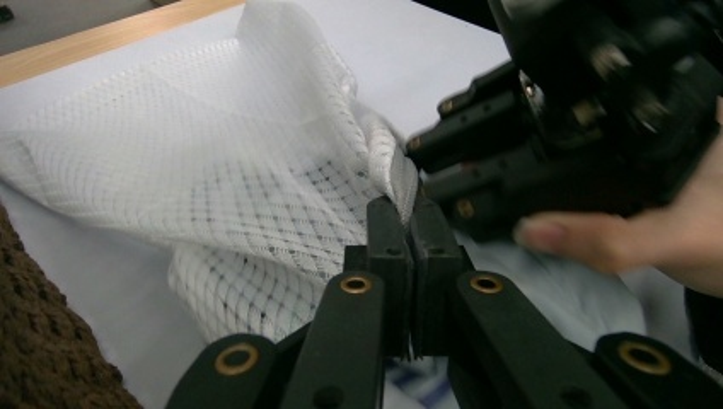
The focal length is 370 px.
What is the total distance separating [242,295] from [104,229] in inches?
5.63

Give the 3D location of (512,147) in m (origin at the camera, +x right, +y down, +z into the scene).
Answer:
(0.065, -0.025, 0.159)

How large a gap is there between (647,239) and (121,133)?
315 millimetres

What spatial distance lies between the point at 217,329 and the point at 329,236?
0.052 m

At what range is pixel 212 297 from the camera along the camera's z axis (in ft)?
0.452

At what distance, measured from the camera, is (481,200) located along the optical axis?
12.7 cm

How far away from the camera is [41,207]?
0.757ft

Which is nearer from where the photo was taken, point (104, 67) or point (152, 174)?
point (152, 174)

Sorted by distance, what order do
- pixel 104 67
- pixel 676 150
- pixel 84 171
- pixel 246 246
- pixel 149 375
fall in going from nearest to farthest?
pixel 676 150 < pixel 246 246 < pixel 149 375 < pixel 84 171 < pixel 104 67

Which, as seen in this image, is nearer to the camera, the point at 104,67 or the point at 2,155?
the point at 2,155

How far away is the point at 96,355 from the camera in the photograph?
16.6cm

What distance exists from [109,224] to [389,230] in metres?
0.191

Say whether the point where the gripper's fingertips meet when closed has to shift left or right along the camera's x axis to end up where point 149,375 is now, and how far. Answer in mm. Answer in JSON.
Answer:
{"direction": "left", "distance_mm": 109}

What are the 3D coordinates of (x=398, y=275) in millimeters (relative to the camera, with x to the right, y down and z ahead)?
(8, 15, 77)

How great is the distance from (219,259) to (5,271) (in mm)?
109

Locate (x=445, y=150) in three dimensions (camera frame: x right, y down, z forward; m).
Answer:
(0.038, -0.025, 0.169)

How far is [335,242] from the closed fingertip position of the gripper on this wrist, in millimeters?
31

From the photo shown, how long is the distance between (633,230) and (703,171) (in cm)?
2.7

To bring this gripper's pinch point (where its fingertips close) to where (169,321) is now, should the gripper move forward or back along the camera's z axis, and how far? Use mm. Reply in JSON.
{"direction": "forward", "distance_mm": 75}

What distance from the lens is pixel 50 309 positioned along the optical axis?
0.565ft

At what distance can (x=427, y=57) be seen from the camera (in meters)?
0.373

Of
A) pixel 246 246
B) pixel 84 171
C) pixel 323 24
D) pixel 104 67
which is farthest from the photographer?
pixel 323 24

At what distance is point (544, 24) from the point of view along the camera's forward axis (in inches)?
4.47

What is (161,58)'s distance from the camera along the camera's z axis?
337mm

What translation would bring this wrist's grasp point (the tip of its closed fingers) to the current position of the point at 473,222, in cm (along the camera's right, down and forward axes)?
(3.2, -0.1, 2.5)

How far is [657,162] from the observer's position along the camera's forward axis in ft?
0.367
